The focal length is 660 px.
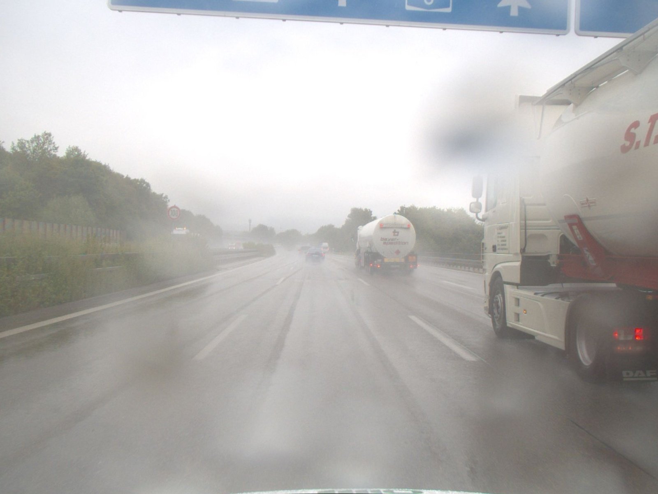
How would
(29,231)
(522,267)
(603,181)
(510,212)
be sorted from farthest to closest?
(29,231) > (510,212) > (522,267) > (603,181)

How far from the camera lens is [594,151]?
772 cm

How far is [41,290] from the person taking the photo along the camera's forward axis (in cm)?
1469

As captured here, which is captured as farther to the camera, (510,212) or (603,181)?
(510,212)

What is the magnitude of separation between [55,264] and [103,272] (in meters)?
3.08

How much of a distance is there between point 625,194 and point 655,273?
38.1 inches

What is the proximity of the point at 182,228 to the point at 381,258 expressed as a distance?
35.5 feet

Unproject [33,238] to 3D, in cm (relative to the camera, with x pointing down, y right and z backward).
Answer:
(-23, -842, -1902)

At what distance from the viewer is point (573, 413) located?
6.37 metres

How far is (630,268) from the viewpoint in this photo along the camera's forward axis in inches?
256

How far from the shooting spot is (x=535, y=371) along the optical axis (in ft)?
26.6

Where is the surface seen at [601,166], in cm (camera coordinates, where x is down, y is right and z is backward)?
(-87, 305, -742)

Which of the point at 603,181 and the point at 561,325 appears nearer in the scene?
the point at 603,181

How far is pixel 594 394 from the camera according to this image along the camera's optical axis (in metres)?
6.59

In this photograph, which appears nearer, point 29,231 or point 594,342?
point 594,342

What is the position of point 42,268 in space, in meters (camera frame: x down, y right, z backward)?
(0.50, -6.95, -16.20)

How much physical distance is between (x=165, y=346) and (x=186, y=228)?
614 cm

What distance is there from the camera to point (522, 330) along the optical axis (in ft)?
33.9

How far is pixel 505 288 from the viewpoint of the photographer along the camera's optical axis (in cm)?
1138

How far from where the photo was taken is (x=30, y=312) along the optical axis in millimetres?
14509

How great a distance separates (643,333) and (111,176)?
3217cm

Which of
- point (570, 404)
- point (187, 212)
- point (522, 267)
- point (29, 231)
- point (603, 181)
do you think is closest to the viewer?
point (570, 404)

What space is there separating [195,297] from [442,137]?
2371cm
